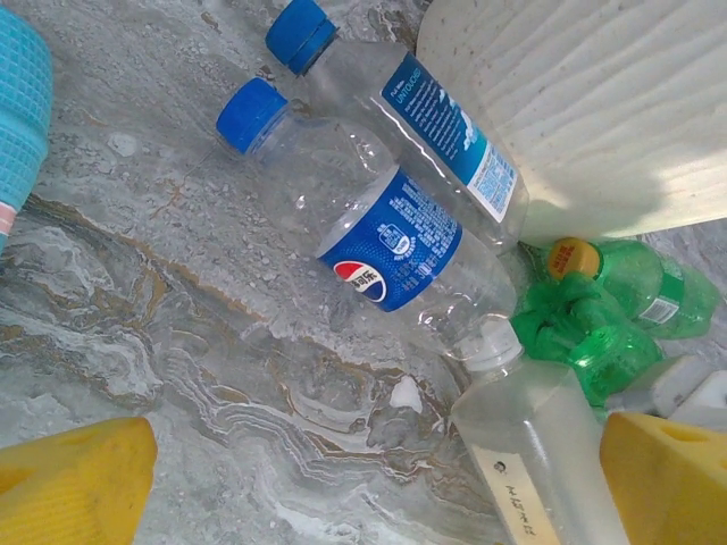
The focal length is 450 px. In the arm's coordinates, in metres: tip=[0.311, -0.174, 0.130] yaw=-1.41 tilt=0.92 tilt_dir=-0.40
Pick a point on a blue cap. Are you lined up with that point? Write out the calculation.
Blue cap: pixel (248, 112)
Going straight down, the gripper lands at: (216, 422)
Error right in the image ≈ -0.011 m (as if seen from straight overhead; perspective puts the point's pixel right of the landing spot)
Error up in the image ≈ 0.119 m
Image right, in the arm's axes = (cos(yaw), sin(yaw)) = (cos(-1.41), sin(-1.41)) = (0.160, -0.987)
Image up, in the arm's axes = (-sin(yaw), cos(yaw)) = (0.987, 0.160)
Move = error right · image right + error up · image up = -0.011 · (0.160, -0.987) + 0.119 · (0.987, 0.160) = (0.116, 0.030) m
Target = tip + move = (0.311, -0.174) + (0.116, 0.030) = (0.427, -0.144) m
Length of the move = √(0.116² + 0.030²) = 0.120 m
Lined up (within 0.02 m)? 0.120 ≥ 0.02, so no
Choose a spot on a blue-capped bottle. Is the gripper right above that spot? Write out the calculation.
Blue-capped bottle: pixel (347, 207)
Going straight down, the gripper lands at: (216, 422)
Error right in the image ≈ 0.029 m
Error up in the image ≈ 0.083 m
Image right, in the arm's axes = (cos(yaw), sin(yaw)) = (cos(-1.41), sin(-1.41)) = (0.160, -0.987)
Image up, in the arm's axes = (-sin(yaw), cos(yaw)) = (0.987, 0.160)
Move = error right · image right + error up · image up = 0.029 · (0.160, -0.987) + 0.083 · (0.987, 0.160) = (0.087, -0.015) m
Target = tip + move = (0.311, -0.174) + (0.087, -0.015) = (0.398, -0.189) m
Length of the move = √(0.087² + (-0.015)²) = 0.088 m
Lined up (within 0.02 m)? 0.088 ≥ 0.02, so no
